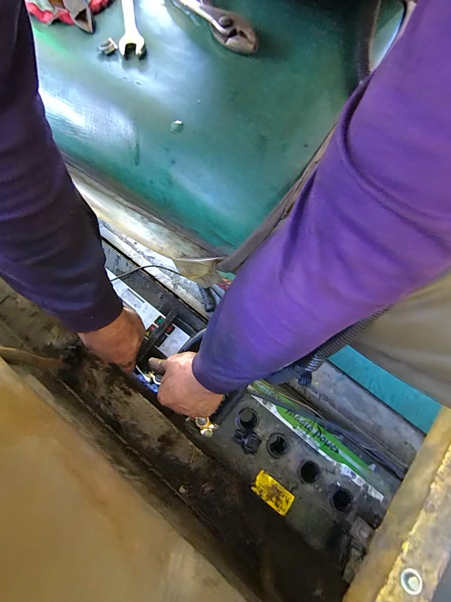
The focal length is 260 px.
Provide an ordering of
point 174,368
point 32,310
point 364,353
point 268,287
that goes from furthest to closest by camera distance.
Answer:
point 32,310
point 174,368
point 364,353
point 268,287

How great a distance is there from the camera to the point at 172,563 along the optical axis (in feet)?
0.642

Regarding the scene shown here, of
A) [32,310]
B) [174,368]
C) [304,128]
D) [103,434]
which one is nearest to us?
[304,128]

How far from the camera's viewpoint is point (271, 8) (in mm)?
279

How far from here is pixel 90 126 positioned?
0.881ft

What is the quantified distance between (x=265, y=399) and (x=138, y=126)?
0.419 meters

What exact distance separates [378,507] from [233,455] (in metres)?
0.235

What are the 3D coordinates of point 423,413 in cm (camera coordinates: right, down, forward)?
(37.9, 21.6, 50.1)

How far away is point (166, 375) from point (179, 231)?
210mm

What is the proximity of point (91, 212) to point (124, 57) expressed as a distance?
16.5cm

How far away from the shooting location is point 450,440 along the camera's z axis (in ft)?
0.904

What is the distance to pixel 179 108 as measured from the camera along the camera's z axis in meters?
0.251

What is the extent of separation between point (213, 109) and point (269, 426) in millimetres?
447

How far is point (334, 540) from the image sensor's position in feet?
1.281

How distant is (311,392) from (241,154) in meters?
0.447

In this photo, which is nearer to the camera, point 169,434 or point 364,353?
point 364,353

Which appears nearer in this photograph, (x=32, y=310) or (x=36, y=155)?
(x=36, y=155)

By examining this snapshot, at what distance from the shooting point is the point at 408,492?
27.6 centimetres

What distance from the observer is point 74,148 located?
0.925 feet

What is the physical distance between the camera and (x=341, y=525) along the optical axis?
39.8cm

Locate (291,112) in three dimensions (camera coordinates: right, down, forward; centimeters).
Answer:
(6.2, -17.8, 24.6)

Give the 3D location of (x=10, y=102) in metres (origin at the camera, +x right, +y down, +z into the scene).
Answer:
(-0.140, -0.129, 0.170)

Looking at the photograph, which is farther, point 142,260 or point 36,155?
point 142,260
